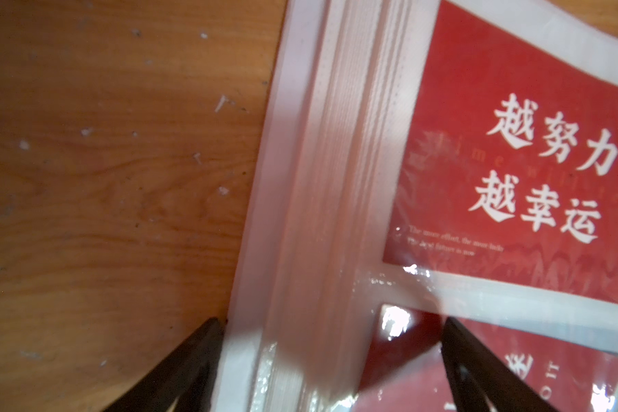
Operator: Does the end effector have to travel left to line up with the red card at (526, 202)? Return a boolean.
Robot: False
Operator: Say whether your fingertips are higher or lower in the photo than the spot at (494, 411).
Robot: Higher.
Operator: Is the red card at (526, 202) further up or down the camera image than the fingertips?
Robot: Up.
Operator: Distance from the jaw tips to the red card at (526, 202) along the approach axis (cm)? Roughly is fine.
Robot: About 3 cm.
